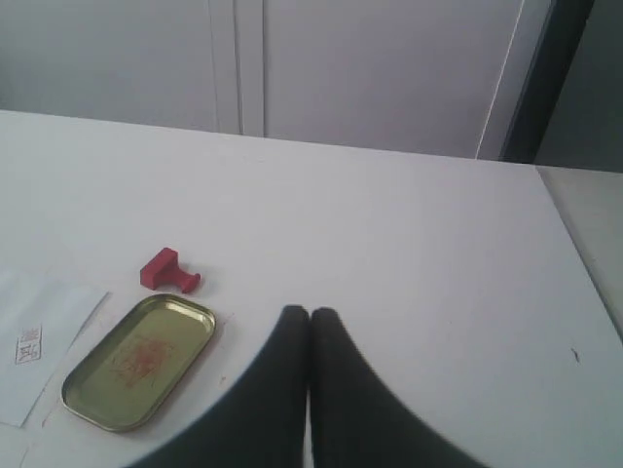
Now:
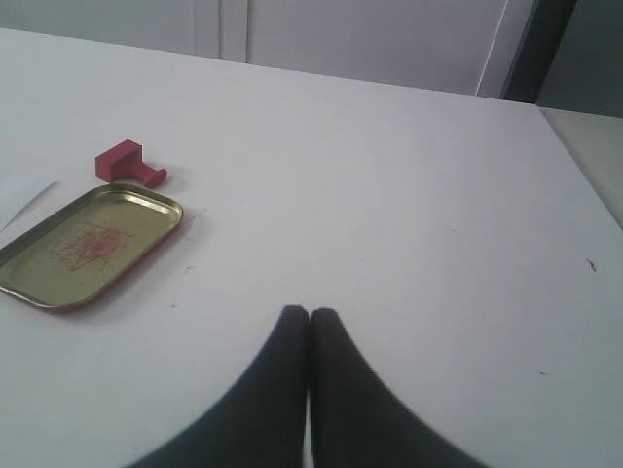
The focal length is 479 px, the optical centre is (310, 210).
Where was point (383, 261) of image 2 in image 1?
[389, 361]
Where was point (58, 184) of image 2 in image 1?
[110, 294]
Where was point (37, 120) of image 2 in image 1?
[85, 224]
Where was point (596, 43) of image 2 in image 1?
[592, 98]
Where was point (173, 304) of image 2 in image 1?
hidden
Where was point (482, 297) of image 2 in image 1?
[475, 396]
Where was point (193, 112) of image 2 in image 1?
[218, 203]
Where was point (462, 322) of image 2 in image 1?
[457, 423]
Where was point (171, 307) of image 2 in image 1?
hidden
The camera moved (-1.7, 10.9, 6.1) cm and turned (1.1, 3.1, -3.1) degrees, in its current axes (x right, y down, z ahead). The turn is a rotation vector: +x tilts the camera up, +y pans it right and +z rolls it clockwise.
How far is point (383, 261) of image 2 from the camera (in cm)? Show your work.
In image 1: (389, 361)
Lens distortion: small
Corrected for the turn = (389, 361) rotated by (-1.1, -3.1, 3.1) degrees = (355, 373)
Shift in y = 373 - 261 = 112 px
Pixels from centre = 373 - 210 = 163 px
Depth = (focal length · move down - pixels from centre · move ahead) / shift = (479 · 10.9 - 163 · 6.1) / 112 = (5221.1 - 994.3) / 112 = 4226.8 / 112 = 37.7 cm
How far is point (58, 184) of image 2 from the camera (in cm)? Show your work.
In image 1: (110, 294)
Lens distortion: small
Corrected for the turn = (110, 294) rotated by (-1.1, -3.1, 3.1) degrees = (73, 294)
Shift in y = 294 - 184 = 110 px
Pixels from centre = 294 - 210 = 84 px
Depth = (focal length · move down - pixels from centre · move ahead) / shift = (479 · 10.9 - 84 · 6.1) / 110 = (5221.1 - 512.4) / 110 = 4708.7 / 110 = 42.8 cm
